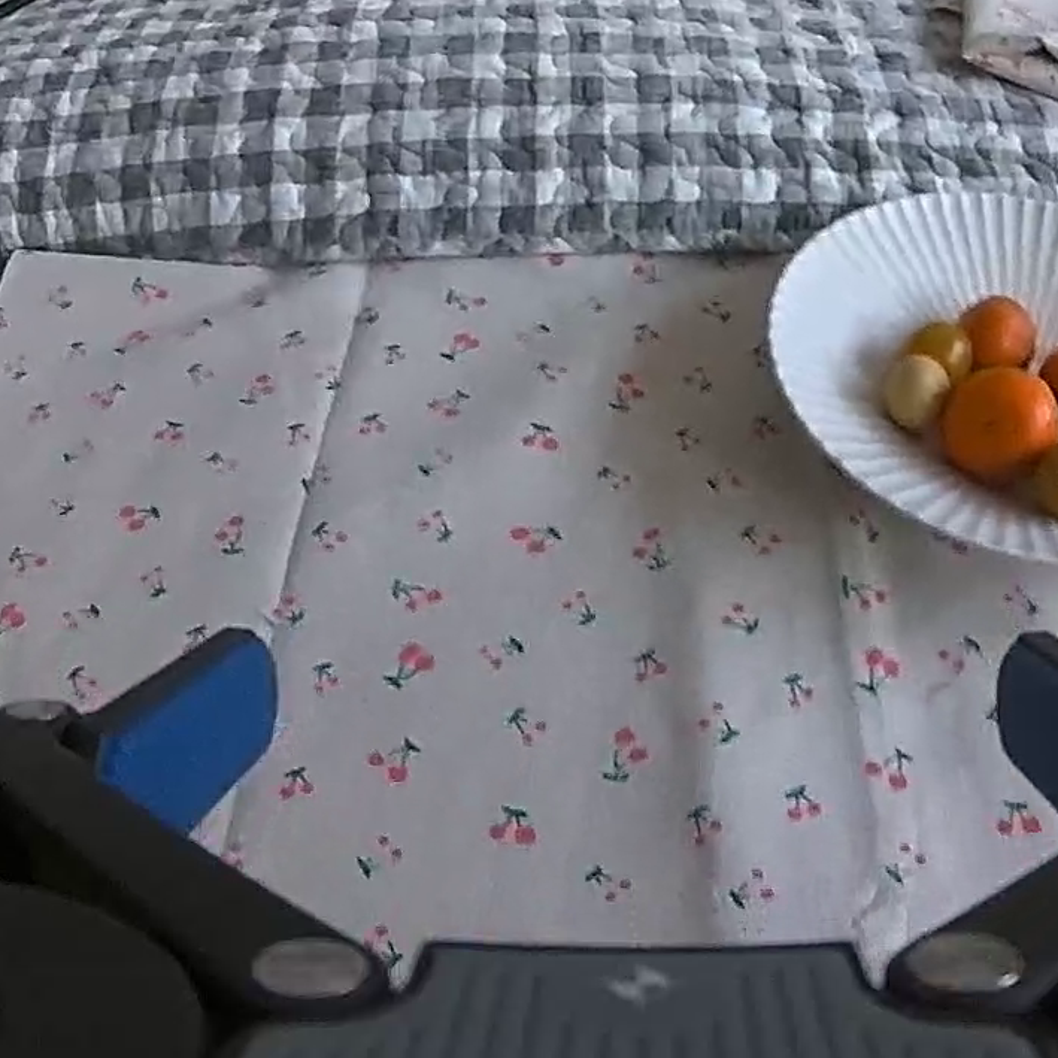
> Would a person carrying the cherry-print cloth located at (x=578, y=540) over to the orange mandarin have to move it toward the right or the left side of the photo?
Right.
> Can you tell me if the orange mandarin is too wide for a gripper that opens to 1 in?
Yes.
